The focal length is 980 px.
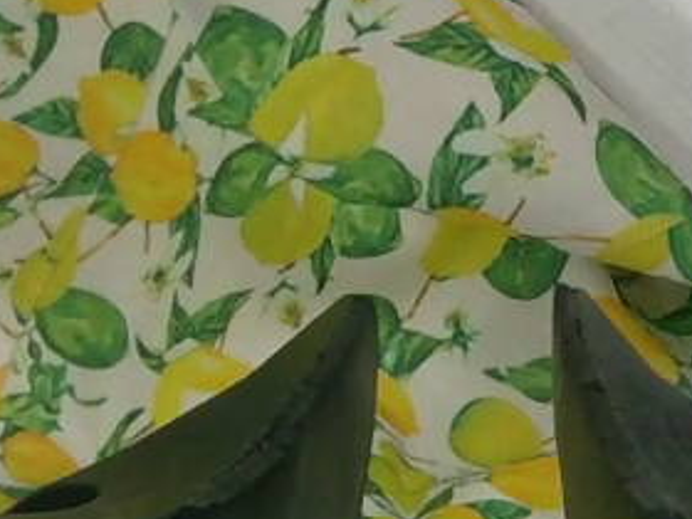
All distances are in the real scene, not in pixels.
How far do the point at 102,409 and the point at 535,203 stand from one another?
120 millimetres

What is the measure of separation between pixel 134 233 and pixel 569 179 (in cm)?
10.7

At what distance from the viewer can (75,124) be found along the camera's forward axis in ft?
0.811

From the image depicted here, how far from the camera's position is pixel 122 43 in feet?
0.780

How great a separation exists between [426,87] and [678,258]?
6.8 cm

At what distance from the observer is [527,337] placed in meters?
0.228

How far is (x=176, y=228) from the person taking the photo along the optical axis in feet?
0.807

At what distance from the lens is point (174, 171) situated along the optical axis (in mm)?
243

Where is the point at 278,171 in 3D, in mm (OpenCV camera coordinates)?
(-15, -21, 233)

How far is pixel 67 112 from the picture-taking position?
247 millimetres

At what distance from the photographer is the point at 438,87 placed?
21.7 centimetres

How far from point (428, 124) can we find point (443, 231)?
0.025 metres

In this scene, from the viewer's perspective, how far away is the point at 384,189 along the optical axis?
0.736 feet

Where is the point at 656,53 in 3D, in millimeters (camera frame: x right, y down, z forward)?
(75, -50, 227)

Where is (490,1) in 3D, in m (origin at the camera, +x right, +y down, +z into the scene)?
(0.032, -0.058, 0.214)

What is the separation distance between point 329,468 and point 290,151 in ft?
0.416

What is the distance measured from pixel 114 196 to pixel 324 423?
15.2 cm

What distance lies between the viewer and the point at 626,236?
0.697ft
